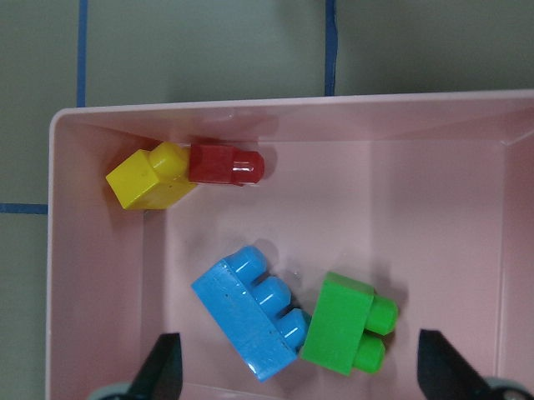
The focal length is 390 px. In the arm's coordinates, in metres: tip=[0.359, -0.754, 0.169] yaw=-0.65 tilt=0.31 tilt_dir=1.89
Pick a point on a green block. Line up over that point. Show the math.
Green block: pixel (338, 343)
Going straight down, the gripper lands at: (331, 286)
Offset right in the image ≈ 0.004 m
Offset up in the image ≈ -0.042 m
Image right, in the arm's axes = (cos(yaw), sin(yaw)) = (cos(-0.65), sin(-0.65)) = (0.796, -0.605)
Image up, in the arm's axes = (-sin(yaw), cos(yaw)) = (0.605, 0.796)
Move = offset right × image right + offset up × image up = 0.004 × (0.796, -0.605) + (-0.042) × (0.605, 0.796) = (-0.022, -0.036) m
Target = tip + move = (0.359, -0.754) + (-0.022, -0.036) = (0.337, -0.790) m
Length of the move = √((-0.022)² + (-0.036)²) = 0.042 m
Lined up to begin with (within 0.02 m)? 0.042 ≥ 0.02, so no
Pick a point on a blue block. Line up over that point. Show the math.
Blue block: pixel (247, 307)
Going straight down, the gripper lands at: (331, 286)
Offset right in the image ≈ -0.066 m
Offset up in the image ≈ -0.017 m
Image right, in the arm's axes = (cos(yaw), sin(yaw)) = (cos(-0.65), sin(-0.65)) = (0.796, -0.605)
Image up, in the arm's axes = (-sin(yaw), cos(yaw)) = (0.605, 0.796)
Move = offset right × image right + offset up × image up = -0.066 × (0.796, -0.605) + (-0.017) × (0.605, 0.796) = (-0.063, 0.026) m
Target = tip + move = (0.359, -0.754) + (-0.063, 0.026) = (0.296, -0.728) m
Length of the move = √((-0.063)² + 0.026²) = 0.068 m
Lined up to begin with (within 0.02 m)? 0.068 ≥ 0.02, so no
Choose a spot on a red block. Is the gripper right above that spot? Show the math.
Red block: pixel (214, 162)
Going straight down, the gripper lands at: (331, 286)
Offset right in the image ≈ -0.088 m
Offset up in the image ≈ 0.098 m
Image right, in the arm's axes = (cos(yaw), sin(yaw)) = (cos(-0.65), sin(-0.65)) = (0.796, -0.605)
Image up, in the arm's axes = (-sin(yaw), cos(yaw)) = (0.605, 0.796)
Move = offset right × image right + offset up × image up = -0.088 × (0.796, -0.605) + 0.098 × (0.605, 0.796) = (-0.011, 0.131) m
Target = tip + move = (0.359, -0.754) + (-0.011, 0.131) = (0.348, -0.623) m
Length of the move = √((-0.011)² + 0.131²) = 0.131 m
Lined up (within 0.02 m)? 0.131 ≥ 0.02, so no
